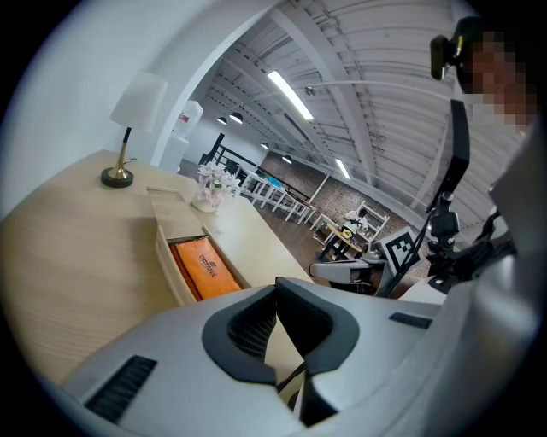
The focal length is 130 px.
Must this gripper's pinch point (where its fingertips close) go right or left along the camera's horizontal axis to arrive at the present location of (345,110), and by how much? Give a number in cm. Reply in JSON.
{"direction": "right", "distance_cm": 128.2}

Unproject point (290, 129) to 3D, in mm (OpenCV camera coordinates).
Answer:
(548, -3211, 4106)

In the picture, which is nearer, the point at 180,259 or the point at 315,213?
the point at 180,259

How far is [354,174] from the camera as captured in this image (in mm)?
4416

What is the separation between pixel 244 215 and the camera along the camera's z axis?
72.2 centimetres

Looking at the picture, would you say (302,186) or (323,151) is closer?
(323,151)

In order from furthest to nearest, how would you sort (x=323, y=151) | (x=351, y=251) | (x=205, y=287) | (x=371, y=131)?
1. (x=323, y=151)
2. (x=351, y=251)
3. (x=371, y=131)
4. (x=205, y=287)

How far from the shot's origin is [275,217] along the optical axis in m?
3.691

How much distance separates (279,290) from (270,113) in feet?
16.914

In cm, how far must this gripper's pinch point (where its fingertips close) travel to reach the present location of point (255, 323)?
4.6

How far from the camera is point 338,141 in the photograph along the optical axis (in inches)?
132.69

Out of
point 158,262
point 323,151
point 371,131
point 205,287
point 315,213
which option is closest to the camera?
point 205,287

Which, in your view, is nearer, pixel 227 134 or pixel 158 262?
pixel 158 262

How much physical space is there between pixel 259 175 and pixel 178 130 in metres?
2.145

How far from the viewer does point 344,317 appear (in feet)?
0.163

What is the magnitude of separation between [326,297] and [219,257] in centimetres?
24.3

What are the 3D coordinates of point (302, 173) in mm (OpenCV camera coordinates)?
(1201, -1909, 5305)

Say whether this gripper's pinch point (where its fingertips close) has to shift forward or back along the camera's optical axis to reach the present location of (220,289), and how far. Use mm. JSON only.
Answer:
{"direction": "forward", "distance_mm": 88}

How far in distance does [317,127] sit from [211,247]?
14.316 ft

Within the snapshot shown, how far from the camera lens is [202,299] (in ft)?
0.558

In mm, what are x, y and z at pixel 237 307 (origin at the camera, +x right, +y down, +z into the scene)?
(-22, 53, 66)

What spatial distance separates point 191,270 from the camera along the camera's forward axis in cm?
19.7

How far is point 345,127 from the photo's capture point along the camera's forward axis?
8.473 feet

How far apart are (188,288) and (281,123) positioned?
5.199 metres

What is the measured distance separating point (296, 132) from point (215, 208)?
4.788 meters

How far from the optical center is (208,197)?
441 millimetres

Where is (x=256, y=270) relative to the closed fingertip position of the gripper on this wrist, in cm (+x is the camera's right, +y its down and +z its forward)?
(-6.8, 12.2, 29.6)
